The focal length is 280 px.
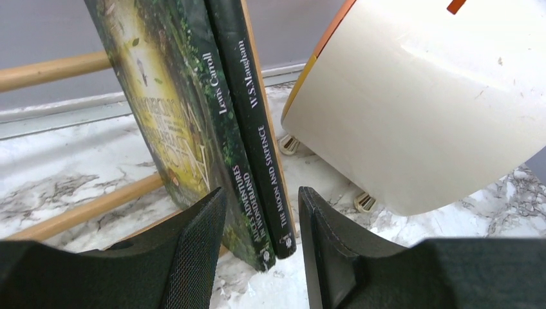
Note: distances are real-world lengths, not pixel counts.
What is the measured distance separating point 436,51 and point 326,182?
0.219 m

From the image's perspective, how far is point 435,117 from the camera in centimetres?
20.6

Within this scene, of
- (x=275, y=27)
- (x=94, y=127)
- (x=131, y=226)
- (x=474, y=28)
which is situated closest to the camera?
(x=474, y=28)

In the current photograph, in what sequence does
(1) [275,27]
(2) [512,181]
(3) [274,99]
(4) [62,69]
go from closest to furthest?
(4) [62,69] < (1) [275,27] < (3) [274,99] < (2) [512,181]

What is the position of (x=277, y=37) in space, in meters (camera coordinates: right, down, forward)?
(0.003, -0.176, 0.405)

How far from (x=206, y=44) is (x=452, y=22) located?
0.170 meters

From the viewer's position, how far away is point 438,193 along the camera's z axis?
0.237 meters

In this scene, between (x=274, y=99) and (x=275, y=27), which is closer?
(x=275, y=27)

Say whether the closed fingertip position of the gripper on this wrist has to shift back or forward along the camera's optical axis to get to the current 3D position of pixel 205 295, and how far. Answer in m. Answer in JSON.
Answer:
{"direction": "back", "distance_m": 0.046}

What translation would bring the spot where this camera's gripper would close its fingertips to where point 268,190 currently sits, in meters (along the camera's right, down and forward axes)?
(0.003, 0.000, 0.011)

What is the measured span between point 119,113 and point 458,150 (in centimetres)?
36.5

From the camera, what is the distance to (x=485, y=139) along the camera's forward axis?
197 millimetres

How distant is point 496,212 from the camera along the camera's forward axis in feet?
1.440

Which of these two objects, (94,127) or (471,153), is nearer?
(471,153)

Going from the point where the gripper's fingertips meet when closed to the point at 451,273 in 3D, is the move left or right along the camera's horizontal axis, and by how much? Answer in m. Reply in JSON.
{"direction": "right", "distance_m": 0.027}

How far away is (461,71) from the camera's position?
0.625 ft

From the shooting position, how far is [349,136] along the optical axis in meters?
0.254

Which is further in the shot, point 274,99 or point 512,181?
point 512,181

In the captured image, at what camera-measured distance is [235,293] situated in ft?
0.931

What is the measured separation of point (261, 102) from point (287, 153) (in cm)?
23.2

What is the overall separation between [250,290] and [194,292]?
220 mm

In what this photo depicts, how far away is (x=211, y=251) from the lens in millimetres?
114

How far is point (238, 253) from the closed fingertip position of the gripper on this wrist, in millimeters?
63

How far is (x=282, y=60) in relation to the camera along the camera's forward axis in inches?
18.01

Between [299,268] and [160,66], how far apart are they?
0.253 metres

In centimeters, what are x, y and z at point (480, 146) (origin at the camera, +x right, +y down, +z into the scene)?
(14.9, -0.8, 20.0)

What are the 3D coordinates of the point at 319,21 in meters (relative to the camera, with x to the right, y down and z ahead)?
(0.066, -0.204, 0.414)
